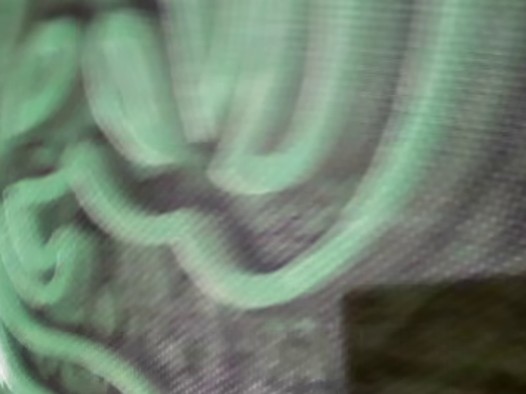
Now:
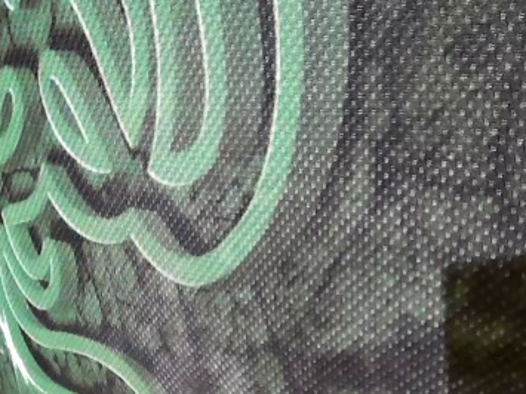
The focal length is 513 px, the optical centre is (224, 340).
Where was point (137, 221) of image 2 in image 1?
[183, 224]
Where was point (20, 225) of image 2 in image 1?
[26, 207]
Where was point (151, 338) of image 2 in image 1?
[175, 356]
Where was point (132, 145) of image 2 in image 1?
[195, 138]
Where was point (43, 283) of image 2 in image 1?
[45, 277]
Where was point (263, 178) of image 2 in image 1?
[355, 201]
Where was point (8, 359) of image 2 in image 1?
out of view
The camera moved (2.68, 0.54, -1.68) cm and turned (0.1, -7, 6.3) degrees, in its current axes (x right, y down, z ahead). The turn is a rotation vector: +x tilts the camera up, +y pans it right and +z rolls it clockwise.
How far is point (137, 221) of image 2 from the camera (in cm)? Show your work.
Same point in image 1: (183, 224)
Lens distortion: small
Without the rotation = (183, 224) rotated by (-0.1, 7, -6.3) degrees = (233, 227)
Parallax in x = 233 - 137 = 96 px
Pixels from centre = 233 - 224 = 9 px
Depth = (focal length × move right - pixels from centre × move ahead) / parallax = (513 × 2.68 - 9 × (-1.68)) / 96 = (1374.84 - (-15.12)) / 96 = 1389.96 / 96 = 14.5 cm
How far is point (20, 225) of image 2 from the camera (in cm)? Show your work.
Same point in image 1: (26, 207)
Lens distortion: small
Without the rotation = (26, 207) rotated by (-0.1, 7, -6.3) degrees = (82, 231)
Parallax in x = 82 - 20 = 62 px
Pixels from centre = 82 - 224 = -142 px
Depth = (focal length × move right - pixels from centre × move ahead) / parallax = (513 × 2.68 - (-142) × (-1.68)) / 62 = (1374.84 - 238.56) / 62 = 1136.28 / 62 = 18.3 cm
